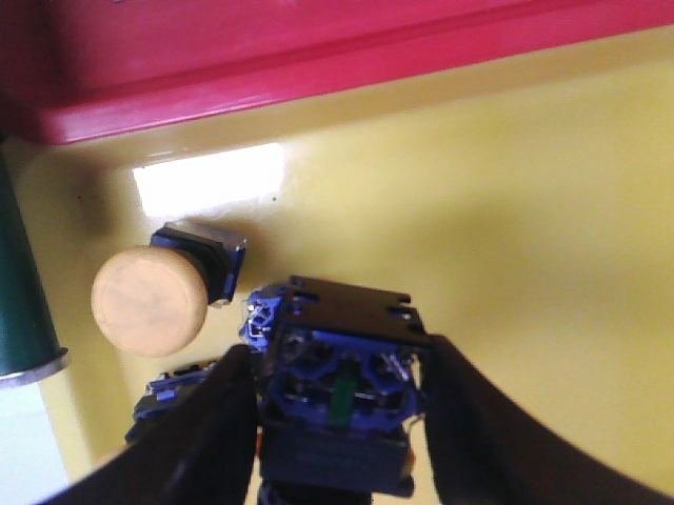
**How far from the camera would you say the spot at (418, 305) is, in metres? Number only.**
0.250

**Report the depth value at the spot at (415, 396). Use metres. Number only.**
0.105

**Estimate the distance from the camera to the spot at (249, 215). Use metres. Number only.**
0.242

**need distance the spot at (389, 45) to the spot at (415, 396)
Use metres. Number only.**
0.144

**Out of the spot at (143, 448) and the spot at (381, 105), which one is the farther away?**
spot at (381, 105)

**The spot at (479, 311) is how far from the spot at (418, 305), in metres? Number only.**
0.030

**From where the camera sits, does the spot at (389, 45) lie nearer than the spot at (479, 311)?**
yes

